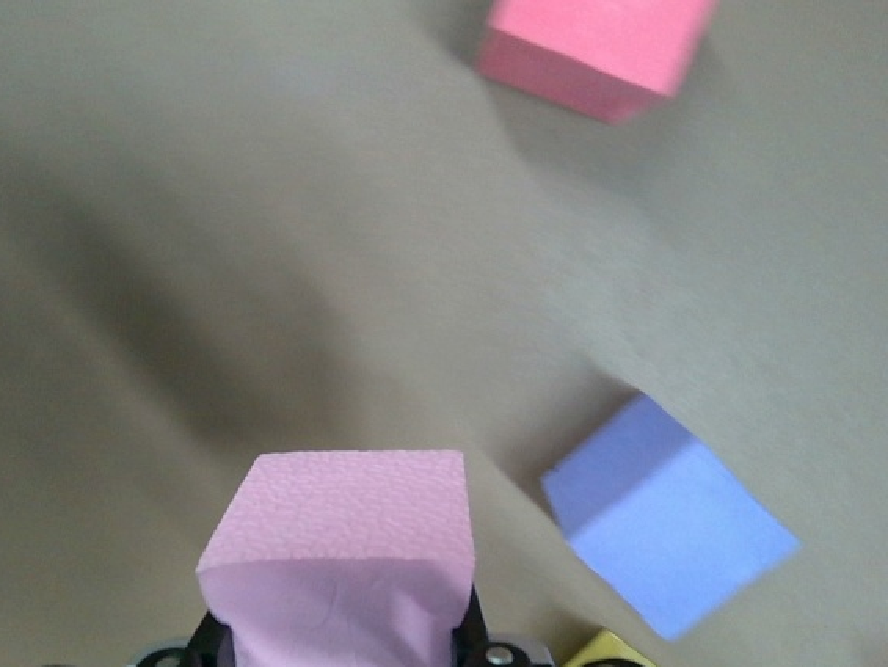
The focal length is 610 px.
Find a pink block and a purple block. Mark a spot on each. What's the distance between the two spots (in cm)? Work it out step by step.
Pink block: at (334, 565), depth ~ 12.0 cm
Purple block: at (653, 510), depth ~ 22.4 cm
Gap in the image plane ~ 10.9 cm
Depth gap = 22.4 - 12.0 = 10.4 cm
Distance = sqrt(gap in the image plane**2 + depth gap**2) = sqrt(10.9**2 + 10.4**2) = 15.1 cm
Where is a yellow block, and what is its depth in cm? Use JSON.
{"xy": [607, 644], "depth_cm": 29.6}
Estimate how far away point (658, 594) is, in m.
0.23
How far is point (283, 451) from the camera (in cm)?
28.6
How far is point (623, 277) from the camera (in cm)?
25.8
